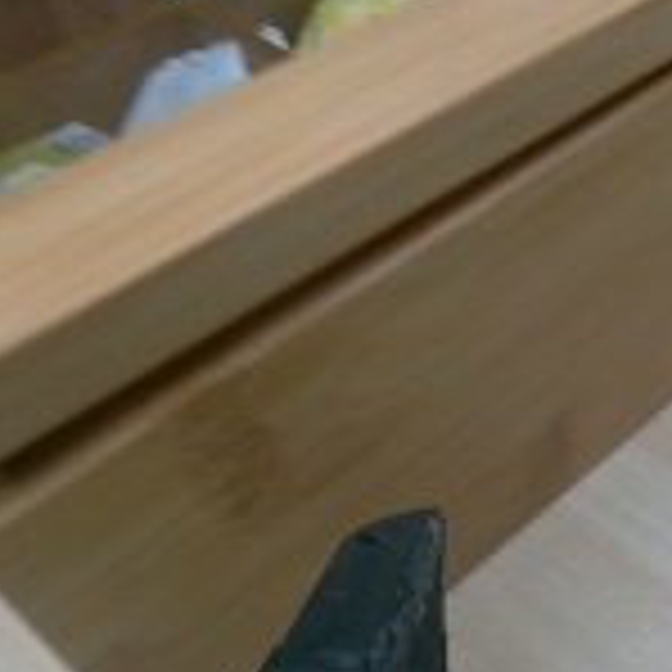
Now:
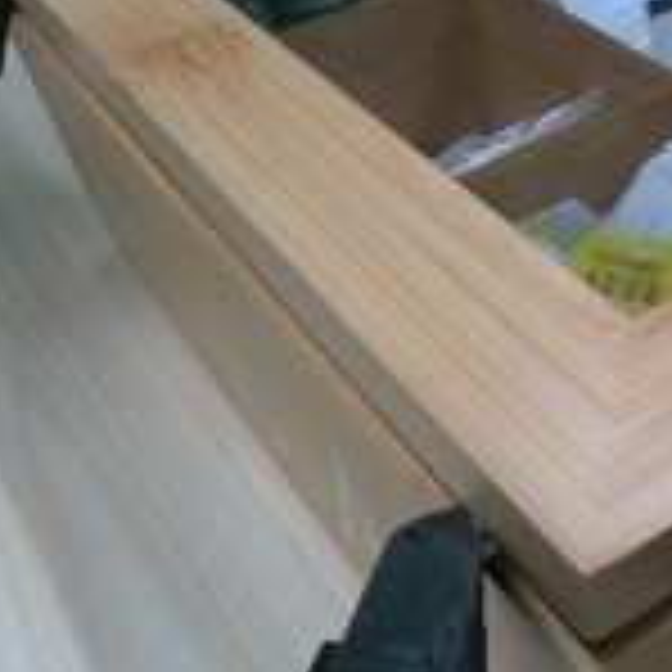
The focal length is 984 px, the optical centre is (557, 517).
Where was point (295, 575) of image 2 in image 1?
out of view
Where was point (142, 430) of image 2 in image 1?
out of view
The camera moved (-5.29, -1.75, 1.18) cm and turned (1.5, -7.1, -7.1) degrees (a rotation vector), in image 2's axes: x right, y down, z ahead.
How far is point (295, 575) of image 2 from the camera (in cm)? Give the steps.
Match in image 1: out of view, so can't triangulate
Depth ≈ 20.1 cm
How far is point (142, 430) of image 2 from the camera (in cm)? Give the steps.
Match in image 1: out of view, so can't triangulate
Depth ≈ 23.1 cm
